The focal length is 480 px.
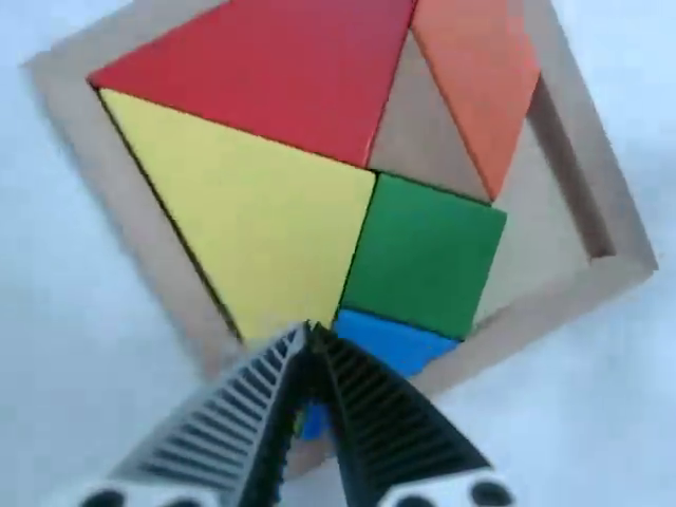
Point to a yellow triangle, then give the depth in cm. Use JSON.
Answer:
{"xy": [243, 221], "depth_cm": 11.2}

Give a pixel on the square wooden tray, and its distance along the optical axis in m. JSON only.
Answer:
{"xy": [593, 190], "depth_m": 0.120}

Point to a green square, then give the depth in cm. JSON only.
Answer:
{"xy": [424, 255], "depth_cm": 11.6}

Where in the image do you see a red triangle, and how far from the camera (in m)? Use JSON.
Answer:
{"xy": [275, 63], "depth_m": 0.108}

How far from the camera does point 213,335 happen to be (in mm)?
116

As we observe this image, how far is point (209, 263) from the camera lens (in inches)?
4.43

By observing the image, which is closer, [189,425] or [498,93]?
[189,425]

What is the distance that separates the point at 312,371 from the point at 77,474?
2.62 inches

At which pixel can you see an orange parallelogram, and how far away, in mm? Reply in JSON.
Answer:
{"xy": [481, 74], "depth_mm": 114}

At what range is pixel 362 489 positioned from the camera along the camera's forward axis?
8.4 cm

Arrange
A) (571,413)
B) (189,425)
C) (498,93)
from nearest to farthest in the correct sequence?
(189,425) < (498,93) < (571,413)

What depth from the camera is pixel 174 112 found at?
0.351 feet

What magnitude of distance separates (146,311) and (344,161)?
0.061 meters

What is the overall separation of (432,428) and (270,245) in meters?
0.053

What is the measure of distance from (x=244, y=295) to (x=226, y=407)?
0.027 meters

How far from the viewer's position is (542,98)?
0.118m

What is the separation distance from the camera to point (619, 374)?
0.134 meters

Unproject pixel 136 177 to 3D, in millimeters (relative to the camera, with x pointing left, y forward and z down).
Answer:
(43, 109, -16)

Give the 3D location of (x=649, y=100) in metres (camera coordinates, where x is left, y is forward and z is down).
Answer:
(-0.080, 0.119, -0.036)

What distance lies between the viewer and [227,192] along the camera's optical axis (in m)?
0.110

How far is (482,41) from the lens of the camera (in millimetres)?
112

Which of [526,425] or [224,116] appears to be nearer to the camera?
[224,116]
